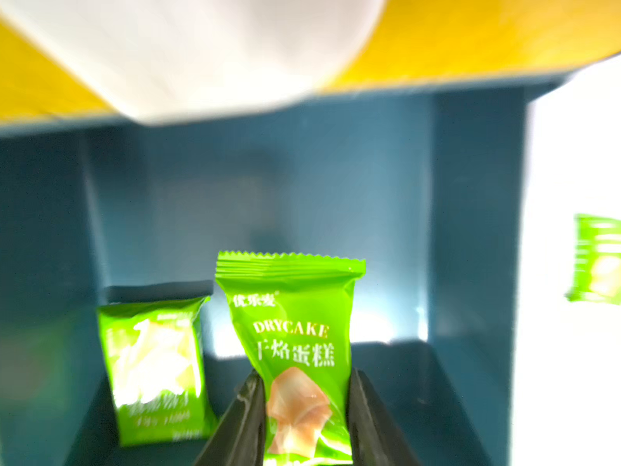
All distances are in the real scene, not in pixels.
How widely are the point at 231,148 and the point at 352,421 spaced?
12.4 centimetres

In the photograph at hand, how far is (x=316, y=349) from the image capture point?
84 mm

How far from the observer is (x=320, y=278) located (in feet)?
0.288

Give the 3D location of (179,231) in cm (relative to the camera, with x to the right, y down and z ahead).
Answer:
(-7.1, -0.1, 13.8)

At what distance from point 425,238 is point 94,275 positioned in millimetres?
183

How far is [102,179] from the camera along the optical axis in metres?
0.130

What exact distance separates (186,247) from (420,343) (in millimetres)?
150

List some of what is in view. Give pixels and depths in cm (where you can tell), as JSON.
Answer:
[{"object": "green packet", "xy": [289, 335], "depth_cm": 8.4}, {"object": "drawer", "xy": [470, 242]}]

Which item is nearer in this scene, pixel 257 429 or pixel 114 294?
pixel 257 429

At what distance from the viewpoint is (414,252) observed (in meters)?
0.158

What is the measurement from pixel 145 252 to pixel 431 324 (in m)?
0.172

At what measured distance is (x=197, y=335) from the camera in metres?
0.136

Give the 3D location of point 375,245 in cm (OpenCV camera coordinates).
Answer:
(3.7, 0.7, 15.4)

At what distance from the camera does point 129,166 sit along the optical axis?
131mm

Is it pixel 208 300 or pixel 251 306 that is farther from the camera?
pixel 208 300

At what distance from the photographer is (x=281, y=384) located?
0.082 m

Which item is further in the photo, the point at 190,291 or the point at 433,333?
the point at 433,333

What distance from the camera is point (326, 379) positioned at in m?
0.084
